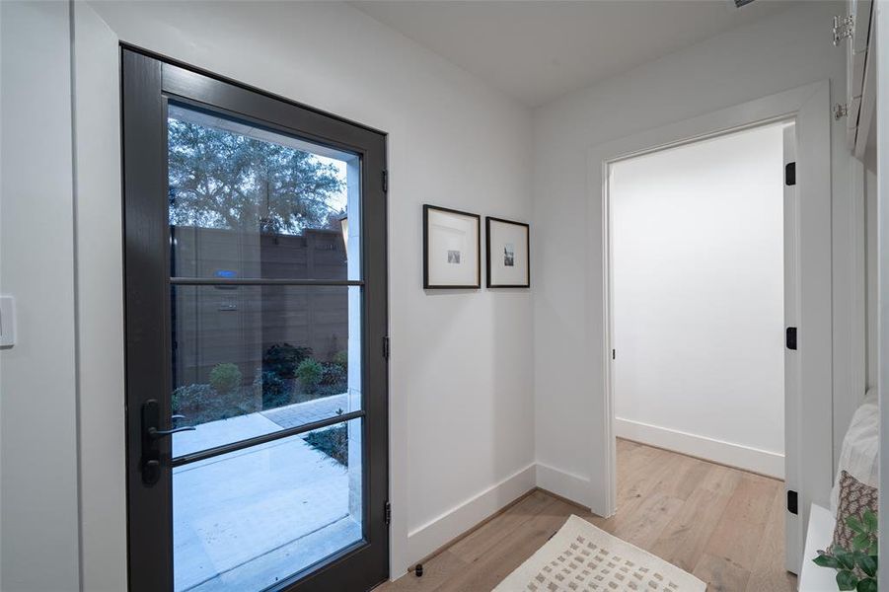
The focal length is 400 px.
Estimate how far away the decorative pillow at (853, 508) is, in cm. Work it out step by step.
Edges: (847, 472), (839, 546)
Real size ≈ 21.8 cm
Size in the image = √((847 − 839)² + (546 − 472)²) = 74 px
Depth = focal length × real size ÷ size in the image = 400 × 21.8 ÷ 74 = 117.8 cm
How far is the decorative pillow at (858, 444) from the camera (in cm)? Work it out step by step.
Edges: (859, 403), (834, 516)
Real size ≈ 36.3 cm
Size in the image = √((859 − 834)² + (516 − 403)²) = 116 px
Depth = focal length × real size ÷ size in the image = 400 × 36.3 ÷ 116 = 125.2 cm
